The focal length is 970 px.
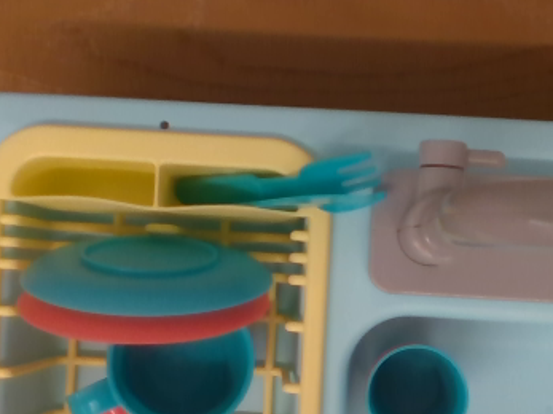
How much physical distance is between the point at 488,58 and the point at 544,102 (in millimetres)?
36

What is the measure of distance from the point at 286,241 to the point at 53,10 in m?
0.195

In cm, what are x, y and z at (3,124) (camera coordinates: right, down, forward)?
(-11.3, -3.4, 41.4)

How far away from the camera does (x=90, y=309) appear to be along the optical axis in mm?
342

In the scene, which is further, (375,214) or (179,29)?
(179,29)

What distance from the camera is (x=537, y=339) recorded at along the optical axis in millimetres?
449

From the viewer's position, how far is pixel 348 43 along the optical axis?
1.648ft

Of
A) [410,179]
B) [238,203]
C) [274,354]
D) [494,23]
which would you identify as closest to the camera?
[410,179]

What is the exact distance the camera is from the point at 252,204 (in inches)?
15.27

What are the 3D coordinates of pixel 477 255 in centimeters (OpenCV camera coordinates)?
(7.8, 1.9, 37.6)

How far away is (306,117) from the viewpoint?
15.76 inches

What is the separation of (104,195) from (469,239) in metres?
0.202

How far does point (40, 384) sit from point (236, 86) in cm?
17.9

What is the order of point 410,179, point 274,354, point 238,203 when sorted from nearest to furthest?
point 410,179
point 238,203
point 274,354

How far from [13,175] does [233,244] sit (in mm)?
98

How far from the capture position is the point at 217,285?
1.187 feet

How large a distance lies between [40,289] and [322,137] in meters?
0.126

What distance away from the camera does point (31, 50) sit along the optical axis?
0.514m

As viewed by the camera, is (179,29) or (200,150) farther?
(179,29)

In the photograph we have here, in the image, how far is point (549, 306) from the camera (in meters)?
0.388

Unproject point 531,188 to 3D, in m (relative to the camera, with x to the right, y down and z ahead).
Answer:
(0.065, -0.005, 0.246)

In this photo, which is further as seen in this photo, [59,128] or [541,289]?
[59,128]

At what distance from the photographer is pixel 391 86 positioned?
500 millimetres
